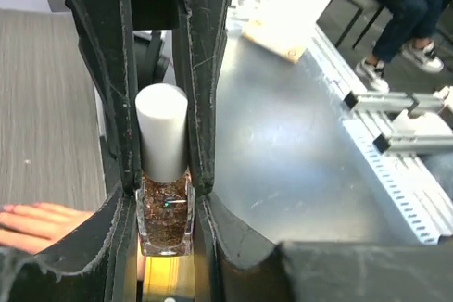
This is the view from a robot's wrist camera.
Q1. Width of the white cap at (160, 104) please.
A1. about 1.4 centimetres

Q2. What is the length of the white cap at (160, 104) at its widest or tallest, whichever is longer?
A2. about 3.3 centimetres

